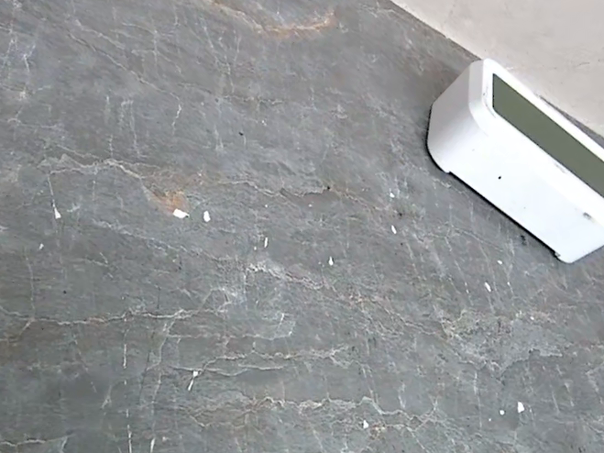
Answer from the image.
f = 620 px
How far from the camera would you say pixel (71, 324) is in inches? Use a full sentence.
Measured from the camera, pixel (71, 324) is 9.3 in away.
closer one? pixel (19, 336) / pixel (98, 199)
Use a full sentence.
When pixel (19, 336) and pixel (98, 199) are compared by distance to the camera, the closer is pixel (19, 336).
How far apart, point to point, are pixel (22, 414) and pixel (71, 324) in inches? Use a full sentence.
From pixel (22, 414) to pixel (71, 324) it is 1.5 in.
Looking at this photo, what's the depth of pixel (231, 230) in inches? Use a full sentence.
In this image, the depth of pixel (231, 230) is roughly 12.0 in.
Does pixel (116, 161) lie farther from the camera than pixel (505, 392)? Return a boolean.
false
